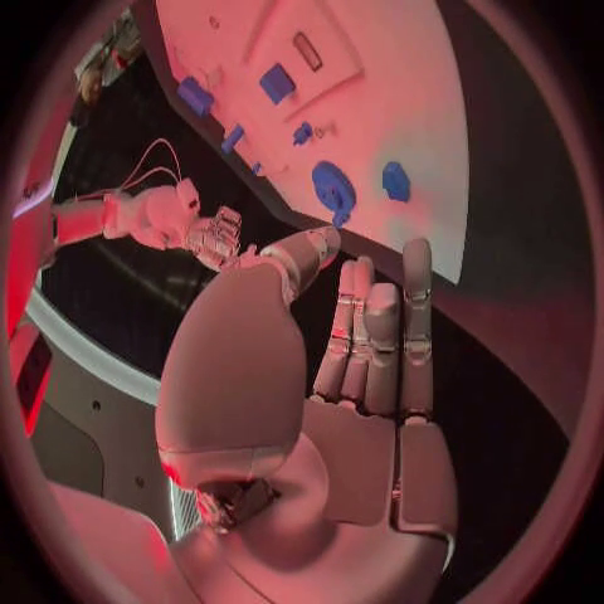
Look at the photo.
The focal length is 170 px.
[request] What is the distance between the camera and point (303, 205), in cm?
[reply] 32.1
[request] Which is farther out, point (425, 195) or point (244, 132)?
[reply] point (244, 132)
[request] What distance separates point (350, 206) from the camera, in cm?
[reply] 18.1
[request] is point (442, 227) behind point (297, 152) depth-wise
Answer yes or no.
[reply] No
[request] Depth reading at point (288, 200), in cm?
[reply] 36.1
